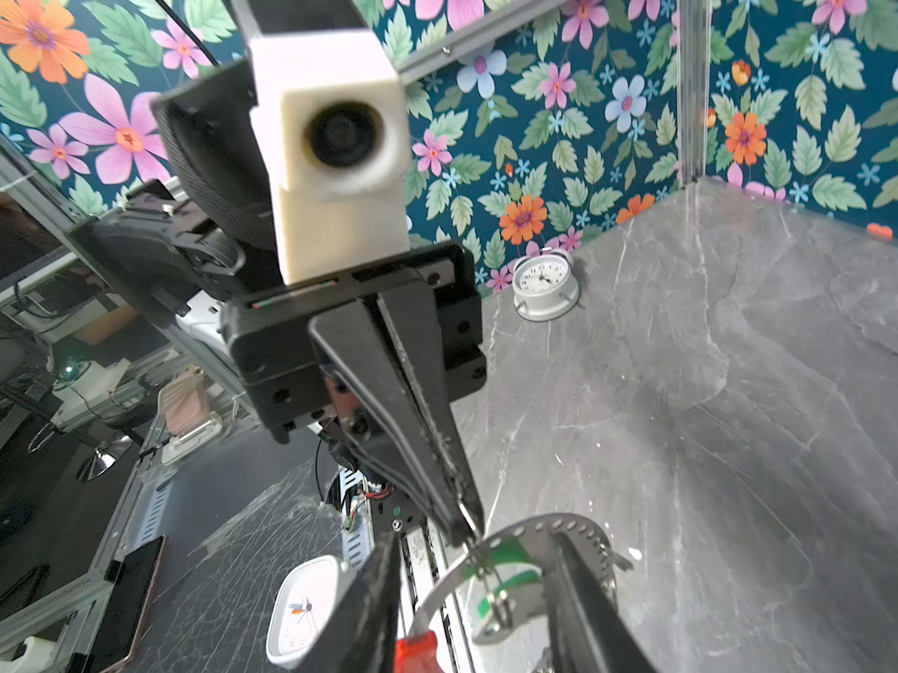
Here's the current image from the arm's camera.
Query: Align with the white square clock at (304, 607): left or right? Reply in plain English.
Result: The white square clock at (304, 607)? left.
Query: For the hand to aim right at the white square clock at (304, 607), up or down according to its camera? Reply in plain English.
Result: Down, in the camera frame.
